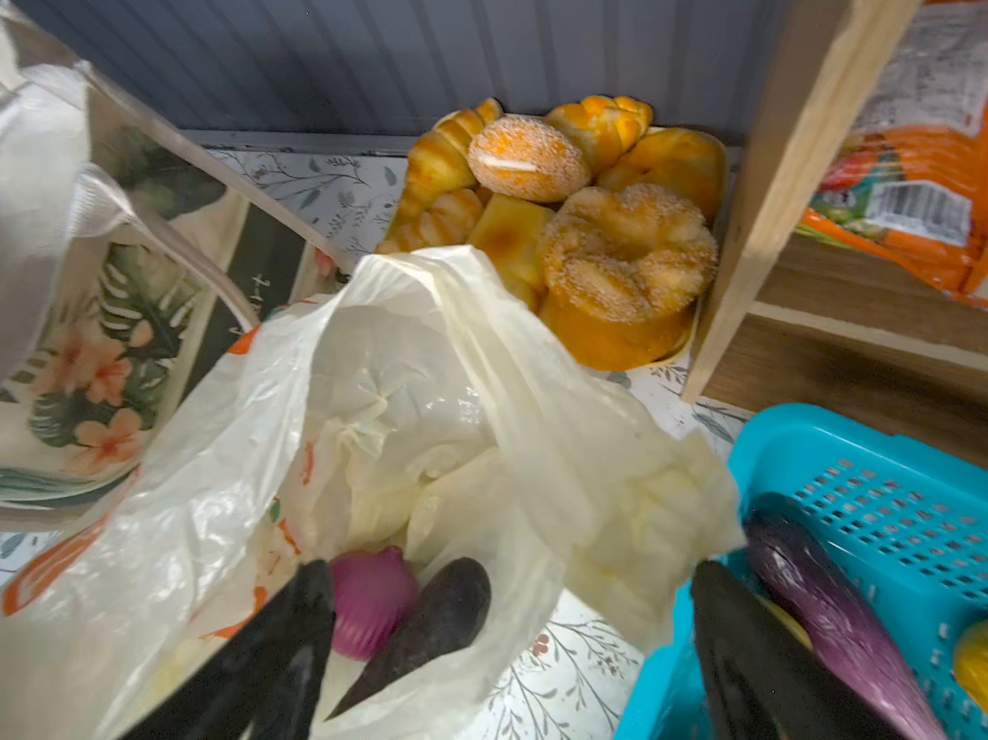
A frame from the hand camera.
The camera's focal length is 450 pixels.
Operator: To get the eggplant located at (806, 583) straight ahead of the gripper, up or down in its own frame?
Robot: down
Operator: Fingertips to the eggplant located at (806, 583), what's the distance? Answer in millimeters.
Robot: 246 mm
